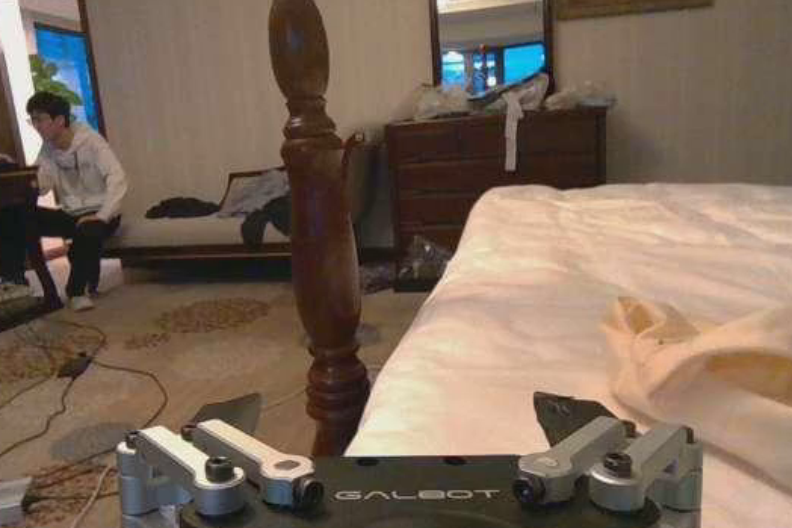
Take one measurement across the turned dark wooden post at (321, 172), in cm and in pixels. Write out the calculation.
True size ≈ 7.7 cm
Opposite edges: (288, 176), (342, 171)
Size in the image = √((342 − 288)² + (176 − 171)²) = 54 px
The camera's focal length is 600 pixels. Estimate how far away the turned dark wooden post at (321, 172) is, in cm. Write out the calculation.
Depth = focal length × true size / size in the image = 600 × 7.7 / 54 = 85.6 cm
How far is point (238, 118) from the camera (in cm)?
408.8
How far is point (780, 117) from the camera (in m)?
3.346
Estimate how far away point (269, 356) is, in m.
2.415
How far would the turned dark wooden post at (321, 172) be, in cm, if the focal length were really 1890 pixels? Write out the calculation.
Depth = focal length × true size / size in the image = 1890 × 7.7 / 54 = 269.5 cm
